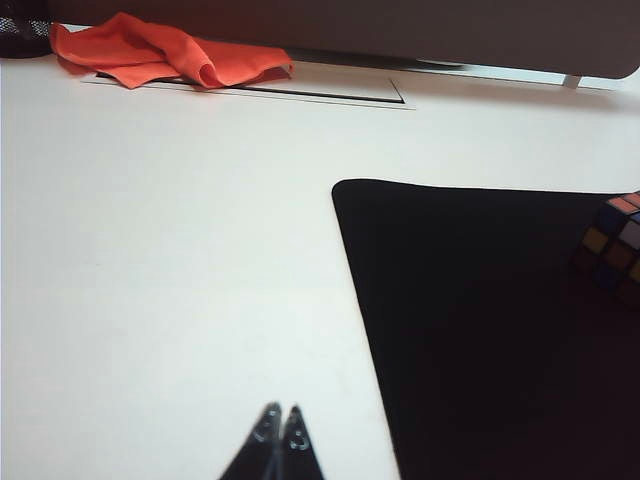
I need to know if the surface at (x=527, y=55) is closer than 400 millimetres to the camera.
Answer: no
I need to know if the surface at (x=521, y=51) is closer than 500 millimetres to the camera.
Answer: no
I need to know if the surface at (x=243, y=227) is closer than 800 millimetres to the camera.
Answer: yes
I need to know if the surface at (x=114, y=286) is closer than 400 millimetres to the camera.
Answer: yes
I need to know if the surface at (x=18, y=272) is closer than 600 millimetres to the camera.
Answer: yes
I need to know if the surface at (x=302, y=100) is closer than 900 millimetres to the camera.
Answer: yes
